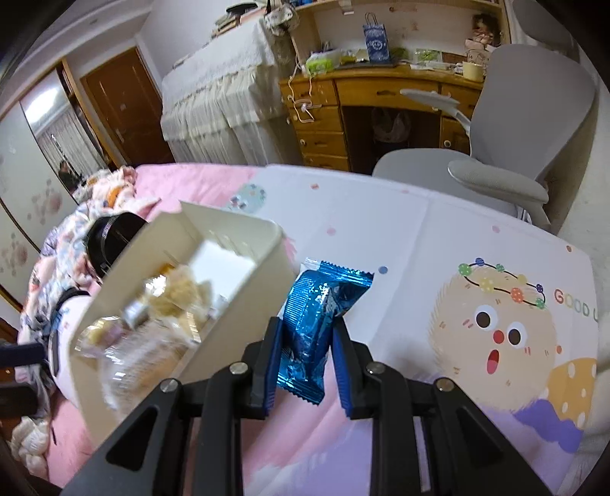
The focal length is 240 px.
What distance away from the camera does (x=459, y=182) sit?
292mm

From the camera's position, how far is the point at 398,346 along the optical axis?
199mm

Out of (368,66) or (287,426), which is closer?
(287,426)

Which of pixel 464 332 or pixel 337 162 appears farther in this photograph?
pixel 337 162

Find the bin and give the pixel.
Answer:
(244, 275)

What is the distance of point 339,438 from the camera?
6.32 inches

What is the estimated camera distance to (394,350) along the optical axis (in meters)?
0.197

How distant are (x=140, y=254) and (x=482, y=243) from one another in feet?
1.590

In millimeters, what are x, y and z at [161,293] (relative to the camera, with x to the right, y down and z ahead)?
(-189, 40, 263)

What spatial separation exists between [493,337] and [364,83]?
3.537 ft

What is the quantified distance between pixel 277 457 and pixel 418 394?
174 mm

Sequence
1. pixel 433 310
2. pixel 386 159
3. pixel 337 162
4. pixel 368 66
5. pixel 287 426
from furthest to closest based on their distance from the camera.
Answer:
pixel 337 162, pixel 368 66, pixel 386 159, pixel 433 310, pixel 287 426

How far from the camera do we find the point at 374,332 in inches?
8.41

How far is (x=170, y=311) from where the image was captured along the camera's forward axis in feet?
0.868

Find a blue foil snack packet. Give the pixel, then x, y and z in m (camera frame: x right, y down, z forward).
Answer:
[317,324], at (0.005, 0.029, 0.108)

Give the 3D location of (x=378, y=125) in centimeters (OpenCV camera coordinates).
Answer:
(45.0, -85.6, 122.5)

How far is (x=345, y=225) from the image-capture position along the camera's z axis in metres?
0.309

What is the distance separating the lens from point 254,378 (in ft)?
0.243

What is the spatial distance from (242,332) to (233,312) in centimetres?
3.0
